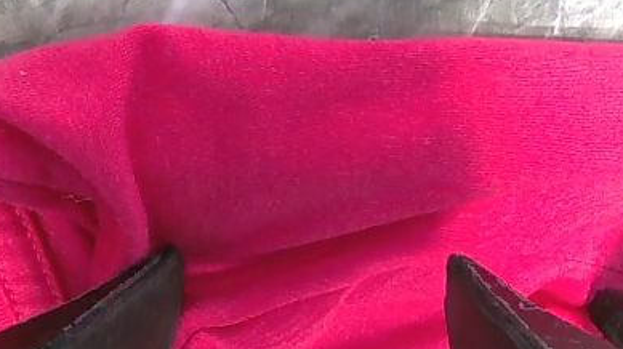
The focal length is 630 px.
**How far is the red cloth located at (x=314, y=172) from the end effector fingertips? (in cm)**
Approx. 2.3 cm.

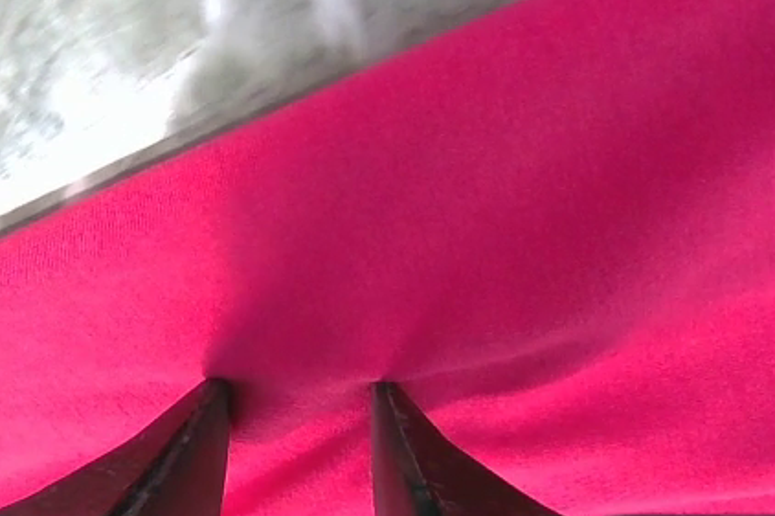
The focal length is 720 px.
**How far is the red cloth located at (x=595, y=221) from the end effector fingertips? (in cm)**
Approx. 6.7 cm.

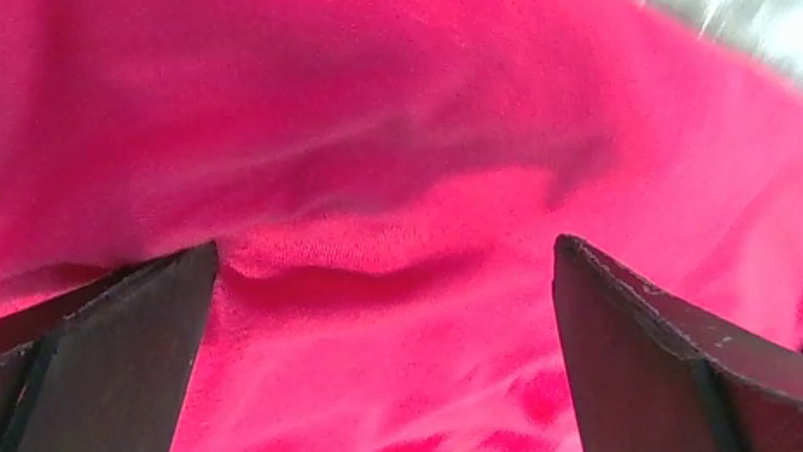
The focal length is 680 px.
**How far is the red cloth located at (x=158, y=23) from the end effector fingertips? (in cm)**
Approx. 6.5 cm.

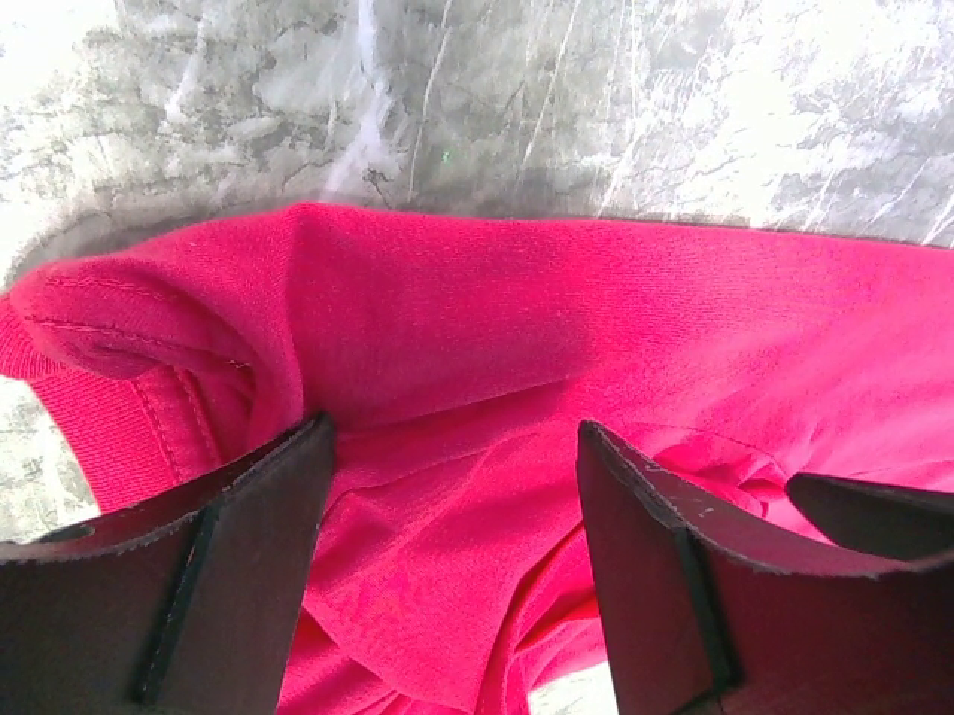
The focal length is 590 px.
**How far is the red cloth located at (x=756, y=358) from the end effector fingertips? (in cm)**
Approx. 11.5 cm.

